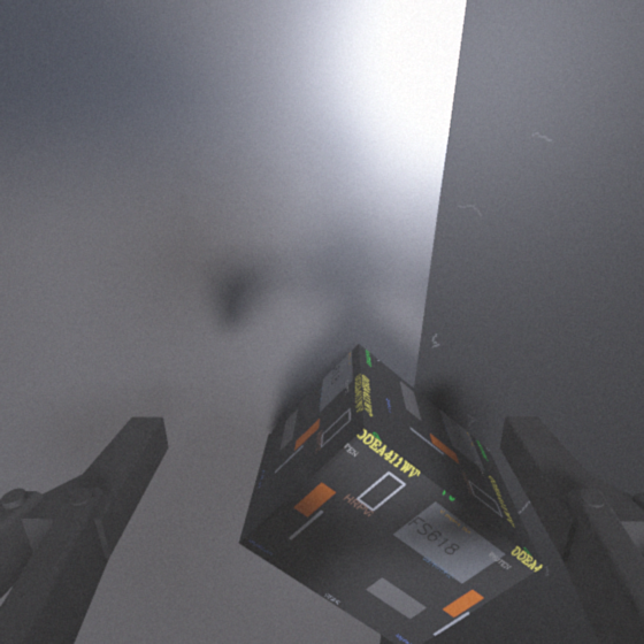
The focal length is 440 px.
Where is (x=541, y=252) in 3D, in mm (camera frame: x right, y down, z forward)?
(76, -24, 152)

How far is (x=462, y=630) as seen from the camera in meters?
0.226

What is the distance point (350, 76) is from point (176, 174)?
6.4 centimetres

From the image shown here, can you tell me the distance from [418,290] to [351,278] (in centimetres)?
2.4

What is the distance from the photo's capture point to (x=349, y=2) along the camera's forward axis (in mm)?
127

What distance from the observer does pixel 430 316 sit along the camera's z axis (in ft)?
0.534

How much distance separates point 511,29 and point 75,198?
5.89 inches

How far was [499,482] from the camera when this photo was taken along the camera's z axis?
16.0 centimetres

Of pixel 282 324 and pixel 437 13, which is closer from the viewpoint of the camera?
pixel 437 13

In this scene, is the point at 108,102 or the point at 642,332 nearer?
the point at 108,102

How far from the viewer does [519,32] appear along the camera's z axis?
0.128 metres

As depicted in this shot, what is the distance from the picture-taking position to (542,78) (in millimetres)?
132

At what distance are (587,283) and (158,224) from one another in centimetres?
15.3

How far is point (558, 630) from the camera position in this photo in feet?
0.729

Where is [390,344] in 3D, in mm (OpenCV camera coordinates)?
(26, 9, 167)

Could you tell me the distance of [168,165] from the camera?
0.147 m

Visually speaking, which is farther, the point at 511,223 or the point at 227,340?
the point at 227,340
